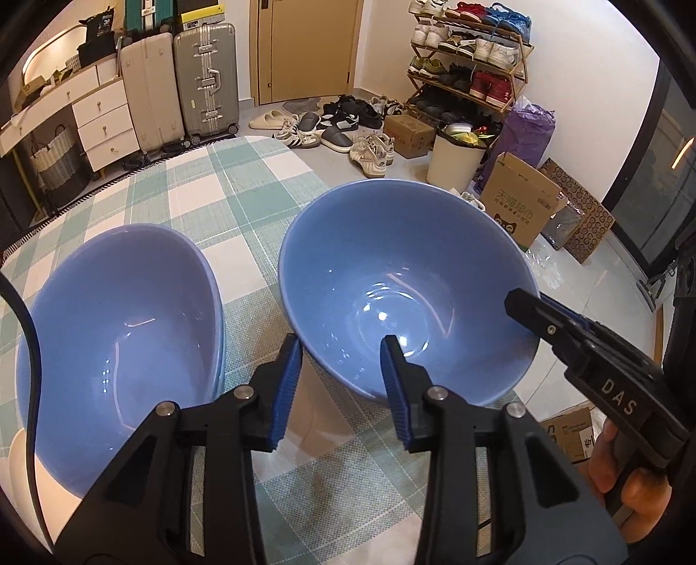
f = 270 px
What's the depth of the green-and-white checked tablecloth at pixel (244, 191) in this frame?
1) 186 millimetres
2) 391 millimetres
2) 391 millimetres
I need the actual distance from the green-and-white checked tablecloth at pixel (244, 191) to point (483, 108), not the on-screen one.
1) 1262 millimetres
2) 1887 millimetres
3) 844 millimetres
2) 1887 millimetres
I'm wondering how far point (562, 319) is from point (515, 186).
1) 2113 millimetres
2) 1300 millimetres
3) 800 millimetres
2) 1300 millimetres
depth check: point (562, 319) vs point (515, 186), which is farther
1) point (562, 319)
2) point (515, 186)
2) point (515, 186)
